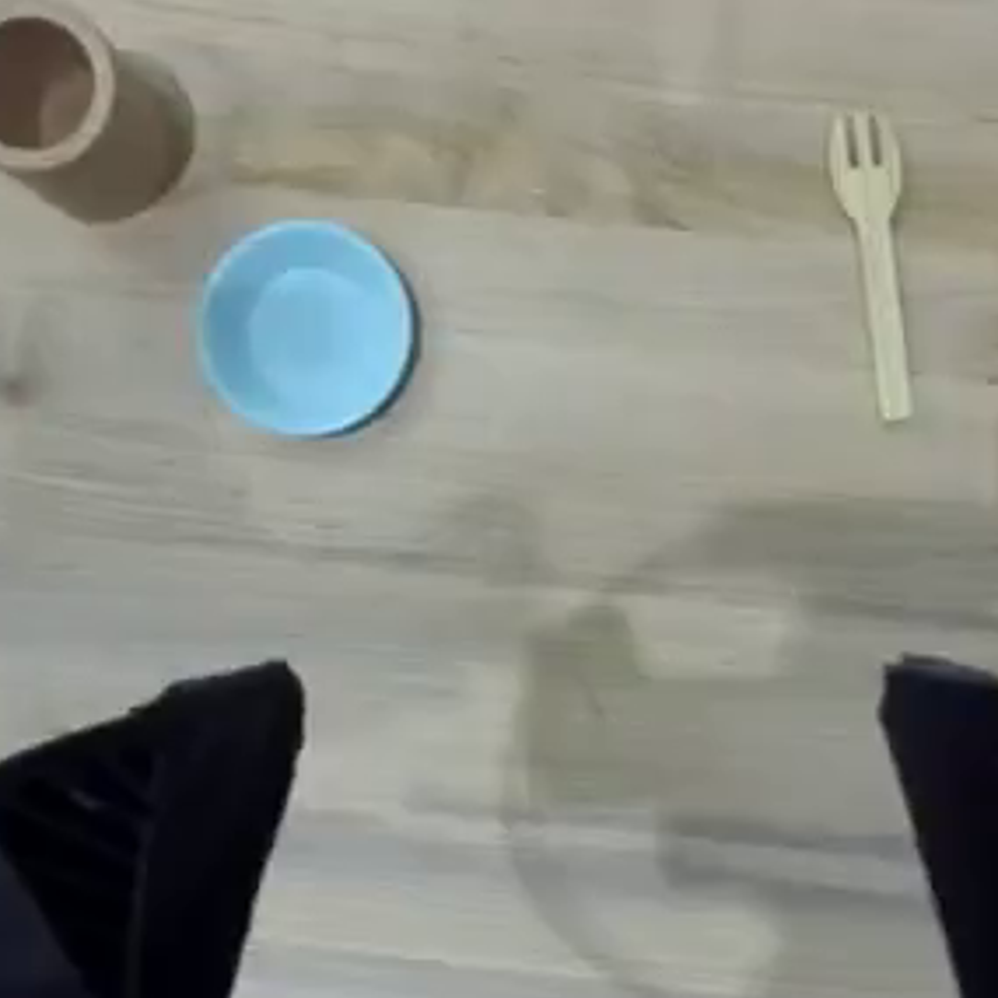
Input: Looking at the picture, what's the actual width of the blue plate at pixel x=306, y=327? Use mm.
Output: 80 millimeters or so.
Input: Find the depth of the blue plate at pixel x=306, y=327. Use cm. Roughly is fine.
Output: It's roughly 48 centimeters from the lens.
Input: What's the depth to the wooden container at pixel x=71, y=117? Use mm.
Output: Close to 464 millimeters.
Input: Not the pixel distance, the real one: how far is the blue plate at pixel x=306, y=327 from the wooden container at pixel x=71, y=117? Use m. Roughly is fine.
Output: I get 0.11 meters.
